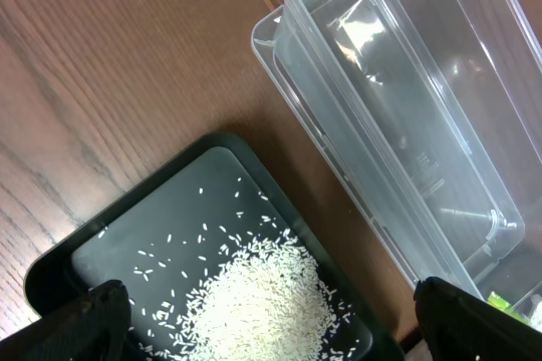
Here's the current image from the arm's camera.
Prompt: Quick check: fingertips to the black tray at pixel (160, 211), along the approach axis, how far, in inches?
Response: Around 6.3 inches

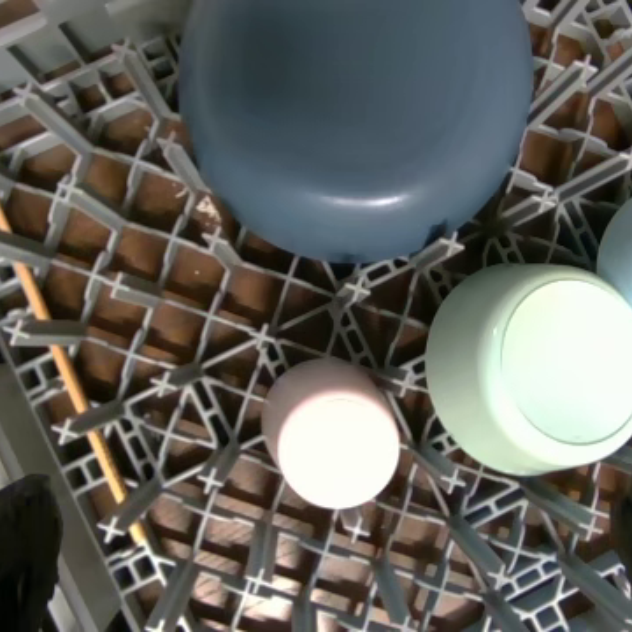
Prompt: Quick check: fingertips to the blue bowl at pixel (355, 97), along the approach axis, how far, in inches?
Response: Around 8.9 inches

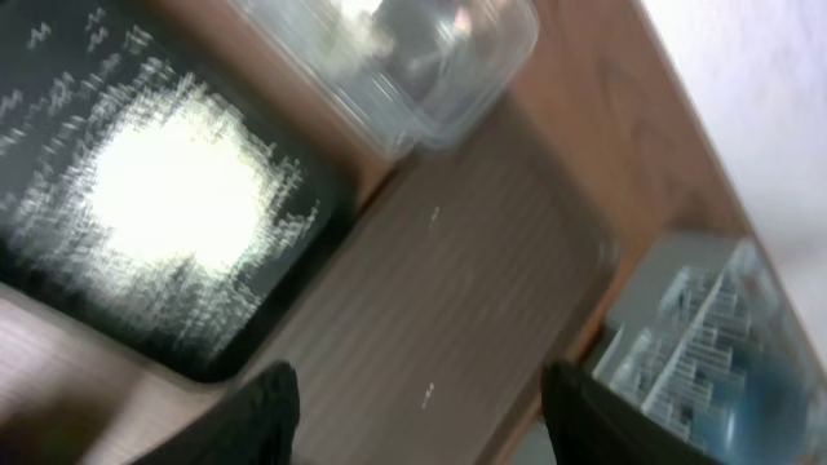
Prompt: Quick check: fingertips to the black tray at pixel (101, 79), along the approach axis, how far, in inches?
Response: Around 9.0 inches

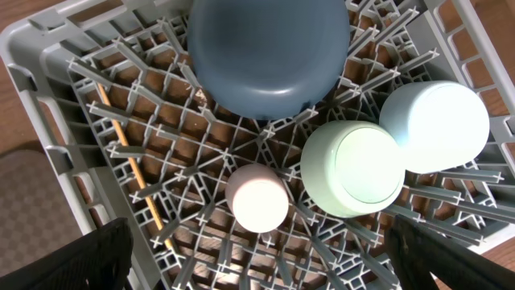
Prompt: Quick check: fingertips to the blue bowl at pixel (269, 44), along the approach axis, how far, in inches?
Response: Around 8.9 inches

